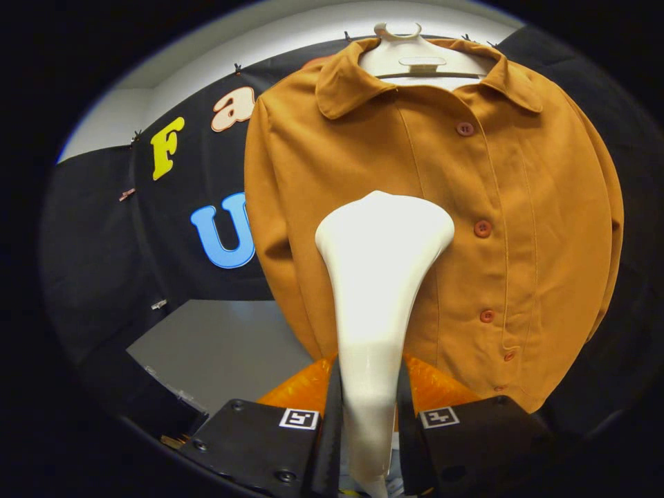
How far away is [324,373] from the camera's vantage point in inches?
4.38

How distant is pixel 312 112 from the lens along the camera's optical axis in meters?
0.189

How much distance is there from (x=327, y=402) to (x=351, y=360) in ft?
0.112

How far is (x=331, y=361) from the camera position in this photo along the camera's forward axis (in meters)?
0.126

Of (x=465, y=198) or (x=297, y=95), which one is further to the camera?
(x=297, y=95)

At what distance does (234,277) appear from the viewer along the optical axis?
0.954 meters

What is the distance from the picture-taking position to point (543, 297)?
14.9 cm

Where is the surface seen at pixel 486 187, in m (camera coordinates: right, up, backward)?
(0.126, 0.061, -0.151)

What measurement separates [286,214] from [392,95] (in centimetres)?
16.5

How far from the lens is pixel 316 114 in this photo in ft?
0.617

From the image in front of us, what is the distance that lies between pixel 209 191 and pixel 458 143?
954 millimetres

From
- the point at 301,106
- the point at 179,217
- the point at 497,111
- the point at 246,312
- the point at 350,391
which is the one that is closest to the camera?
the point at 350,391

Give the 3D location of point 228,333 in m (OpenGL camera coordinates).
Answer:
(-0.212, -0.185, -0.387)

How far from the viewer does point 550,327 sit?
0.150 metres

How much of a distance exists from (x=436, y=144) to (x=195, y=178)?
101.2 cm

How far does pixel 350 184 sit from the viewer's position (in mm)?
194

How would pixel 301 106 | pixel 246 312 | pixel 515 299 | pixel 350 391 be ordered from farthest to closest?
pixel 246 312 > pixel 301 106 > pixel 515 299 > pixel 350 391

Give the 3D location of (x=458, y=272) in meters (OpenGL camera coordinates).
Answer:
(0.112, -0.024, -0.180)

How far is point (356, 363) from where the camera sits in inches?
4.25

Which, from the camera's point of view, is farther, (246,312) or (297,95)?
(246,312)

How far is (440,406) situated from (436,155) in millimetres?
196

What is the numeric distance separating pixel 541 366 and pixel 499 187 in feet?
0.892
